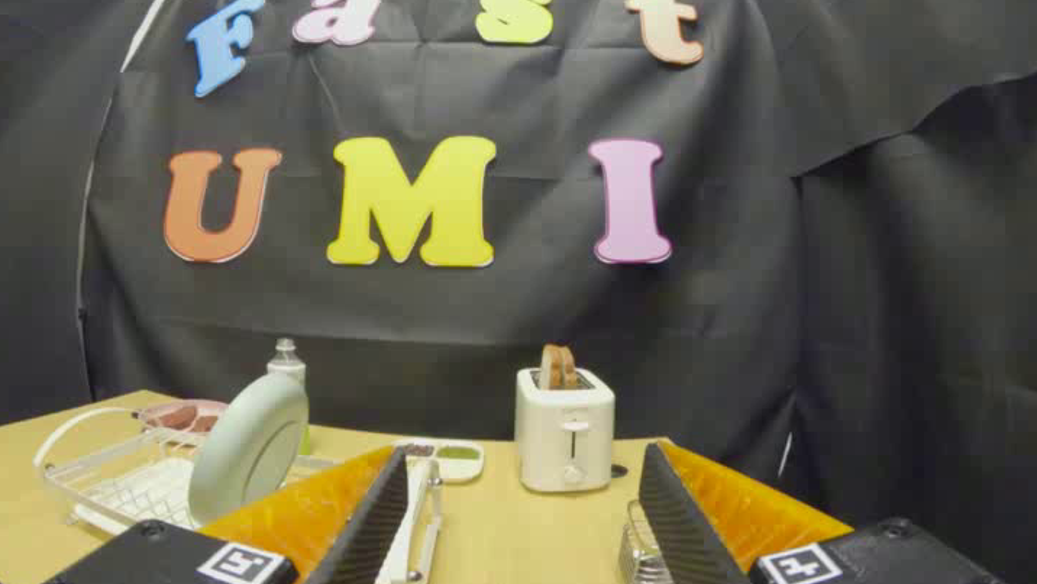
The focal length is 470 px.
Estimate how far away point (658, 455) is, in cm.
13.3
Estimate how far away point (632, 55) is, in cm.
102.3
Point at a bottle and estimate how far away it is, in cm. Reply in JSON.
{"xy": [288, 363], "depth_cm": 65.0}
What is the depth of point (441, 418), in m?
0.882
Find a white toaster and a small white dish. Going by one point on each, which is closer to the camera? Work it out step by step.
White toaster: at (565, 429), depth ~ 56.8 cm
Small white dish: at (456, 458), depth ~ 66.0 cm
Compare the depths: 56.8 < 66.0
Closer: white toaster
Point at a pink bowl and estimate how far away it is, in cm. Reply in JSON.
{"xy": [183, 413], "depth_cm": 62.4}
